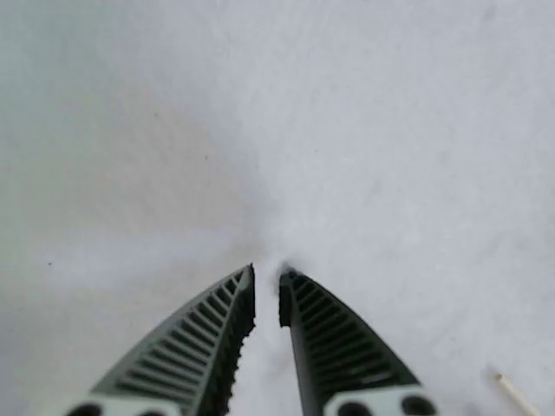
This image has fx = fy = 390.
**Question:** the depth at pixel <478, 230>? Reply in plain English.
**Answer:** Pixel <478, 230> sits about 14.2 cm away.

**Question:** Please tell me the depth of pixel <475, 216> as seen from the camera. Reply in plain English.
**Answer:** The depth is 14.1 cm.

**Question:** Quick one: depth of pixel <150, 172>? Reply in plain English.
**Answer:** That's 13.6 cm.

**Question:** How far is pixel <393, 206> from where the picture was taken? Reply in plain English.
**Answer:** The depth is 14.0 cm.

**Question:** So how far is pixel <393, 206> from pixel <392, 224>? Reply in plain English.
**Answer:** Best guess: 0.7 cm.

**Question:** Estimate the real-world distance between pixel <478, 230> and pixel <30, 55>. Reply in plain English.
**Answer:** Roughly 16.6 cm.

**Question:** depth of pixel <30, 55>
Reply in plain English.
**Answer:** I'd estimate 13.1 cm.

